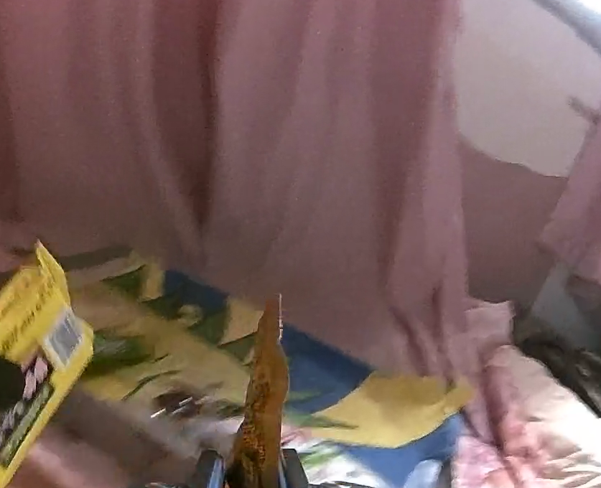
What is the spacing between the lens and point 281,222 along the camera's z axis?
61.4 centimetres

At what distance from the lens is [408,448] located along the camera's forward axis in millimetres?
403

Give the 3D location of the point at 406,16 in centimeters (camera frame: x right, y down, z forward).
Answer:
(11.9, -25.3, 54.7)

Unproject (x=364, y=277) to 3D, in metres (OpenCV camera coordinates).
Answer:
(0.073, 0.037, 0.610)

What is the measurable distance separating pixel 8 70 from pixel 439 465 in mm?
523

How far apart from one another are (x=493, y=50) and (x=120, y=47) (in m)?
0.485

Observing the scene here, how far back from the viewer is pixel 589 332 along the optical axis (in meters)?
0.840

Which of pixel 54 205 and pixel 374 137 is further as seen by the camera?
pixel 374 137

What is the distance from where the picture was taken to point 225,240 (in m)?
0.605

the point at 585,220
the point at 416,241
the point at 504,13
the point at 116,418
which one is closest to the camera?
the point at 116,418

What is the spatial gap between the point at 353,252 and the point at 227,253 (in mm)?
143

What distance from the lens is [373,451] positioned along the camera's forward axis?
39.1 cm

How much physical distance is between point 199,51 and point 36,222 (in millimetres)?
253

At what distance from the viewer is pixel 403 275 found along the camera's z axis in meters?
0.596

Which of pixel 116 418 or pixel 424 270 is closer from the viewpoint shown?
pixel 116 418

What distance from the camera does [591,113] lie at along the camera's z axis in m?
0.740

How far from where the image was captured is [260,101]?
1.840ft
